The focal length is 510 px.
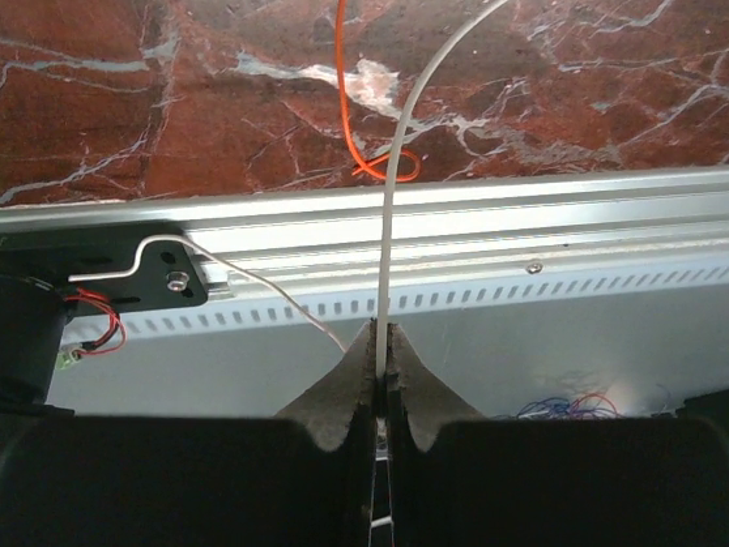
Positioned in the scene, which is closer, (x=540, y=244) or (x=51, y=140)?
(x=51, y=140)

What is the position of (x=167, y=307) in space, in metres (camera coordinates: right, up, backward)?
(-0.106, -0.018, -0.281)

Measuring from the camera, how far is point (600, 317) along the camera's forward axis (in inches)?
16.13

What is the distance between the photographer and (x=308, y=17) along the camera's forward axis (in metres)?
0.18

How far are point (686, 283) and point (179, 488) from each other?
42.9cm

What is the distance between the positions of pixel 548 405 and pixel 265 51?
543 millimetres

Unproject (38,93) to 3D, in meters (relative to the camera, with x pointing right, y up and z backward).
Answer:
(-0.121, 0.067, -0.192)

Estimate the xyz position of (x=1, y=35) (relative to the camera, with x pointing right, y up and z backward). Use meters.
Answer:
(-0.121, 0.080, -0.172)

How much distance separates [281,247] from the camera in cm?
28.6

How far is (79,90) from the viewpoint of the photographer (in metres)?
0.19

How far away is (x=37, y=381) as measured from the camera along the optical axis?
9.79 inches

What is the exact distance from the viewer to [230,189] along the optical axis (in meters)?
0.25

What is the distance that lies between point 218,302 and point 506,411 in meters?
0.42

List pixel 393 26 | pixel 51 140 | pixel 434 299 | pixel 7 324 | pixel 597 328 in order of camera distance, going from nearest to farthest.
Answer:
pixel 393 26, pixel 51 140, pixel 7 324, pixel 434 299, pixel 597 328

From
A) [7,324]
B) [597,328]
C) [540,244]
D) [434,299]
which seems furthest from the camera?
[597,328]

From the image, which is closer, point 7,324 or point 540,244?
point 7,324

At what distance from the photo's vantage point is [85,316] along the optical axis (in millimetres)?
278

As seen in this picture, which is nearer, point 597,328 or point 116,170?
point 116,170

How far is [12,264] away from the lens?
252mm

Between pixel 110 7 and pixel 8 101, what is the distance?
6.0cm

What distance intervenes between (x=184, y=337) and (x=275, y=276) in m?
0.10

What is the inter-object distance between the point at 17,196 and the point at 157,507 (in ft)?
0.83

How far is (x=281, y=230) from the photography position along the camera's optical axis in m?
0.27
